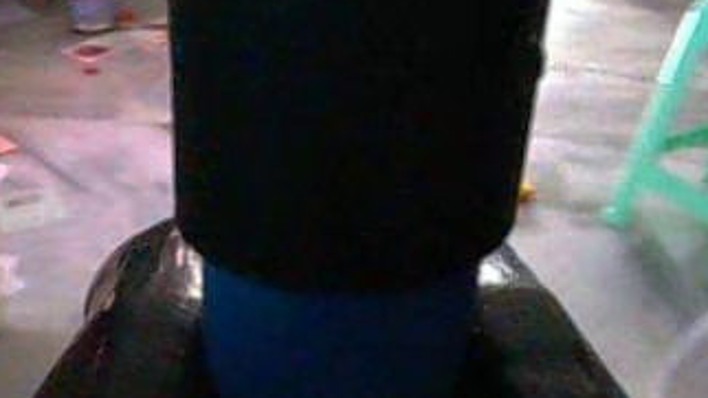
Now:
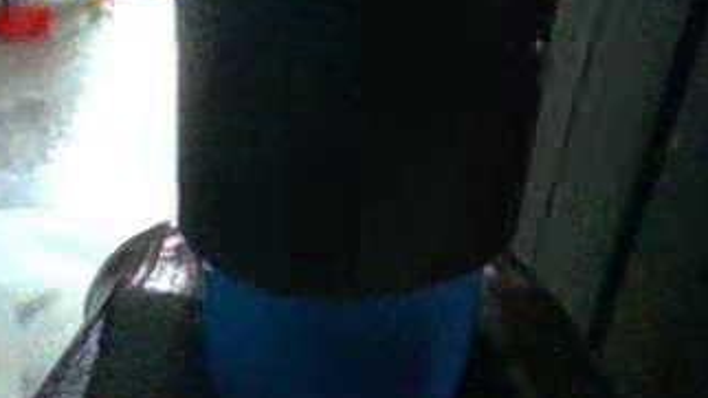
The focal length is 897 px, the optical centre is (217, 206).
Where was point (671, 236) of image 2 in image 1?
out of view
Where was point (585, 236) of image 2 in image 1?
out of view
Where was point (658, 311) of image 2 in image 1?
out of view
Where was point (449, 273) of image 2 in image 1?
on the gripper
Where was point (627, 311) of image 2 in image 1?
out of view
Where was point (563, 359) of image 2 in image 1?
on the gripper
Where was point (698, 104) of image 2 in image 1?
out of view
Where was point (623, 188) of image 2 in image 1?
out of view
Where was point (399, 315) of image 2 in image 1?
on the gripper
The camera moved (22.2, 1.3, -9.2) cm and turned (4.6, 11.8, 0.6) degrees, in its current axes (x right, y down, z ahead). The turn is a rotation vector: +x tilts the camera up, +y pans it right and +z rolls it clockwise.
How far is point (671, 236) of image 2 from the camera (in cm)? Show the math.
Same point in image 1: out of view, so can't triangulate
Depth ≈ 60.4 cm
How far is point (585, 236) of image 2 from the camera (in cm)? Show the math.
Same point in image 1: out of view, so can't triangulate
Depth ≈ 62.7 cm
